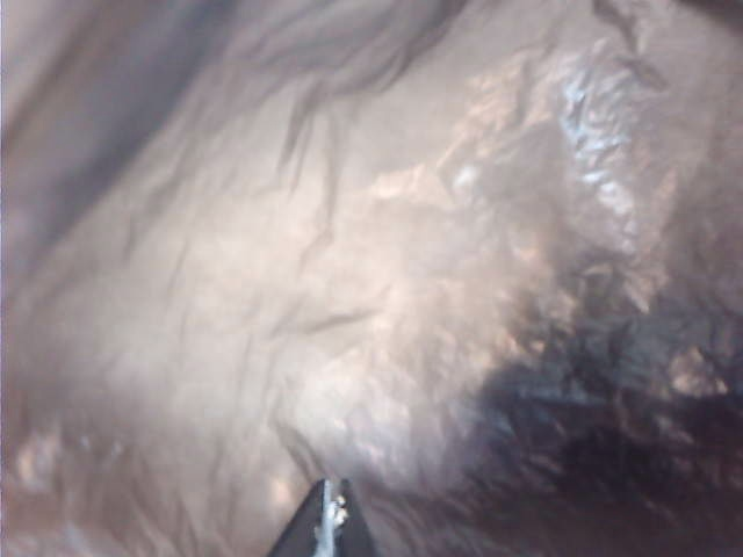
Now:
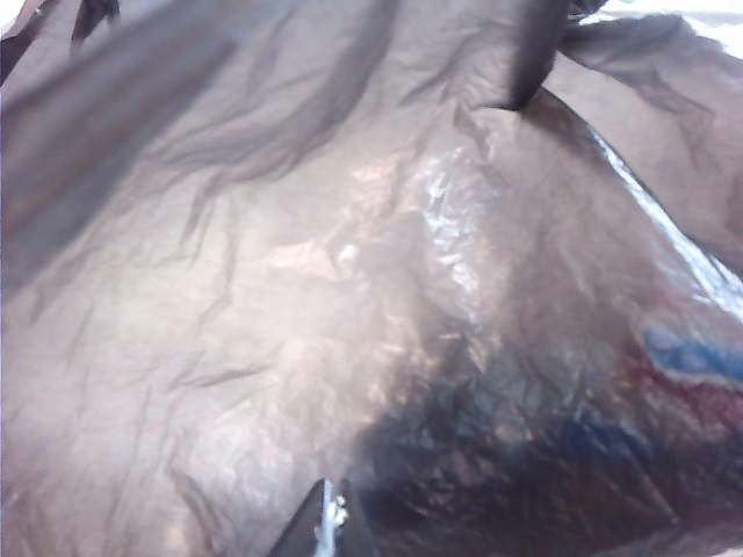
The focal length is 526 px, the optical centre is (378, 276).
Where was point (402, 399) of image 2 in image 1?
[538, 346]
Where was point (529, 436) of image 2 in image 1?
[723, 389]
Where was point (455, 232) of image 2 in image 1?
[601, 144]
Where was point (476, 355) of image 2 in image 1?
[636, 292]
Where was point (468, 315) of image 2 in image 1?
[621, 244]
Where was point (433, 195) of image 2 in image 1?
[571, 99]
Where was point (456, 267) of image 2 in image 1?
[604, 186]
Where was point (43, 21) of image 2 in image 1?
out of view
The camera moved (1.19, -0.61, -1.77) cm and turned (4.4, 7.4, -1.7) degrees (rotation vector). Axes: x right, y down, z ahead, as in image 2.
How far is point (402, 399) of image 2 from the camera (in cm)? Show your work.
In image 1: (538, 346)
Lens distortion: small
Without the rotation = (538, 346) rotated by (-4.4, -7.4, 1.7) degrees = (465, 389)
Parallax in x = 465 − 402 = 63 px
Pixels from centre = 465 − 378 = 87 px
Depth = (focal length × move right − pixels from centre × move ahead) ÷ parallax = (526 × 1.19 − 87 × (-1.77)) ÷ 63 = (625.94 − (-153.99)) ÷ 63 = 779.93 ÷ 63 = 12.4 cm
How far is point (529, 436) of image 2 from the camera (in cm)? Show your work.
In image 1: (723, 389)
Lens distortion: small
Without the rotation = (723, 389) rotated by (-4.4, -7.4, 1.7) degrees = (635, 431)
Parallax in x = 635 − 529 = 106 px
Pixels from centre = 635 − 378 = 257 px
Depth = (focal length × move right − pixels from centre × move ahead) ÷ parallax = (526 × 1.19 − 257 × (-1.77)) ÷ 106 = (625.94 − (-454.89)) ÷ 106 = 1080.83 ÷ 106 = 10.2 cm
